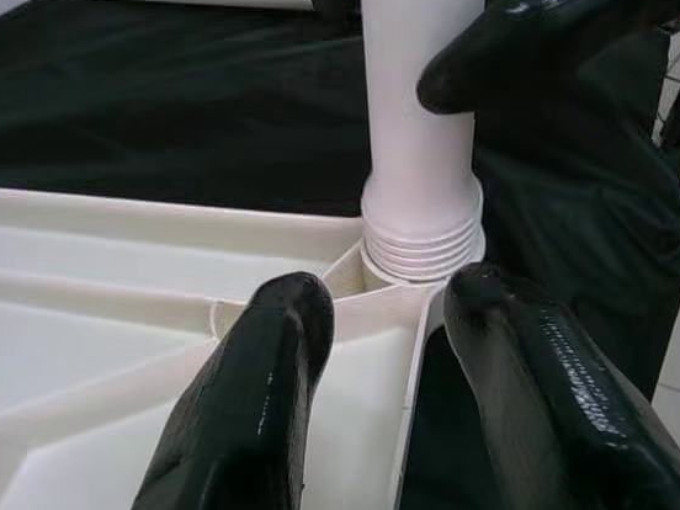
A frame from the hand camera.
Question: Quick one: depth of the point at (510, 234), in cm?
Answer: 24.4 centimetres, roughly.

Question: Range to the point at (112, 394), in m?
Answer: 0.190 metres or so.

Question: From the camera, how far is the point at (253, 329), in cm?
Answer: 7.3 centimetres or so.

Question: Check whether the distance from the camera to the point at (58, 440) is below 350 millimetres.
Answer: yes

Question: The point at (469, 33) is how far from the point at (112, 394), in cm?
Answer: Approximately 17.4 centimetres.

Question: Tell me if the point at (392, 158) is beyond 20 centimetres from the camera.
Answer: no

